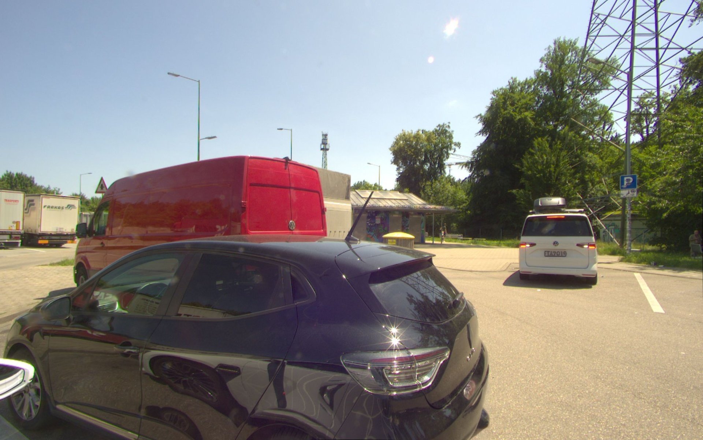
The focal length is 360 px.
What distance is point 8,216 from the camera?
2485 centimetres

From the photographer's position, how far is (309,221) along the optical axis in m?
5.87

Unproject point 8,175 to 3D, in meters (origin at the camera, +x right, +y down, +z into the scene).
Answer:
(-63.13, -9.10, 66.16)

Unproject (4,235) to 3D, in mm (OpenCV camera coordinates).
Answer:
(-23967, 601, 24800)

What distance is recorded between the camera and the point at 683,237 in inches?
987

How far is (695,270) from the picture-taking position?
41.0ft

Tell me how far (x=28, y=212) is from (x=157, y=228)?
91.0 ft

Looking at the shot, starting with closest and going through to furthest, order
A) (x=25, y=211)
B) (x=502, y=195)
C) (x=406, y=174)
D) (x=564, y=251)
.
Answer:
1. (x=564, y=251)
2. (x=25, y=211)
3. (x=502, y=195)
4. (x=406, y=174)

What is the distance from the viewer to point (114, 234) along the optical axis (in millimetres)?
7150

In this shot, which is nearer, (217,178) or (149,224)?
(217,178)

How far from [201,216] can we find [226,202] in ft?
1.96

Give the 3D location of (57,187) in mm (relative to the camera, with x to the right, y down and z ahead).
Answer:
(-65498, -8442, 79976)

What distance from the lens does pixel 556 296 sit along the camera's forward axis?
316 inches

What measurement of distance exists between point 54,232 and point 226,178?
31065mm

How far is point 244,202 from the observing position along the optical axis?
4.92 m

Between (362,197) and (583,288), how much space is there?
72.2ft

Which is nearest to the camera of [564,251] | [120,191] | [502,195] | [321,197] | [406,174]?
[321,197]

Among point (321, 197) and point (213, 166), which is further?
point (321, 197)

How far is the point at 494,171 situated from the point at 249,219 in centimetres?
5203

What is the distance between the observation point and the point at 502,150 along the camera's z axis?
5009 centimetres

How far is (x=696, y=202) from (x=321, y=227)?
16.3 meters

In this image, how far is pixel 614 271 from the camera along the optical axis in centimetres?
1278

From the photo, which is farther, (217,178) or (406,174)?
(406,174)
